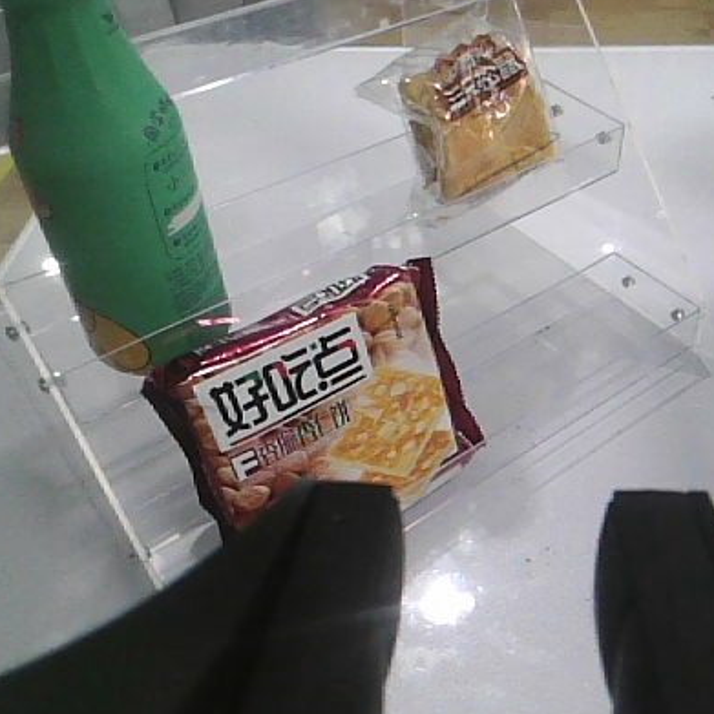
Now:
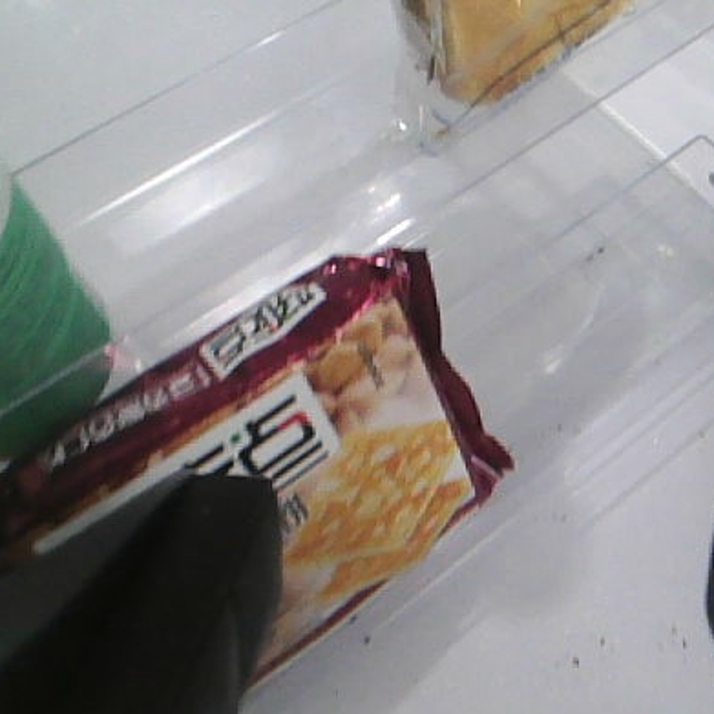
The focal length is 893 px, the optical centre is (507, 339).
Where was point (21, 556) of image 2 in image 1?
[185, 393]
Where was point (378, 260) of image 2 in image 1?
[402, 267]
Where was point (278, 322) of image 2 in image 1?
[340, 291]
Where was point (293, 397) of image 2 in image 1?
[348, 328]
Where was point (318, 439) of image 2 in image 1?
[360, 363]
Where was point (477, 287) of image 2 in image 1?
[460, 350]
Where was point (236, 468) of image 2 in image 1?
[311, 367]
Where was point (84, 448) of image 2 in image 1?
[223, 343]
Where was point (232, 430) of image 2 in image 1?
[311, 340]
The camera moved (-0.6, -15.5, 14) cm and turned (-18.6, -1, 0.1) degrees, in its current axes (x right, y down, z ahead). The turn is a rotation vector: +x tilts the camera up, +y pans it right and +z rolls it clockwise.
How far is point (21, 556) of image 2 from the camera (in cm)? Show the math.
In image 1: (185, 393)
Lens distortion: small
With the camera's turn undone = (185, 393) rotated by (18.6, 1, -0.1) degrees = (192, 99)
Disparity in y = 99 - 556 = -457 px
Pixels from centre = 99 - 339 = -240 px
Depth = (focal length * move down - pixels from centre * move ahead) / disparity = (893 * (-15.5) - (-240) * 14) / (-457) = (-13841.5 - (-3360)) / (-457) = -10481.5 / (-457) = 22.9 cm
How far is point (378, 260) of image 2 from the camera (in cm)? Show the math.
In image 1: (402, 267)
Lens distortion: small
With the camera's turn undone = (402, 267) rotated by (18.6, 1, -0.1) degrees = (409, -43)
Disparity in y = -43 - 260 = -303 px
Pixels from centre = -43 - 339 = -382 px
Depth = (focal length * move down - pixels from centre * move ahead) / disparity = (893 * (-15.5) - (-382) * 14) / (-303) = (-13841.5 - (-5348)) / (-303) = -8493.5 / (-303) = 28.0 cm
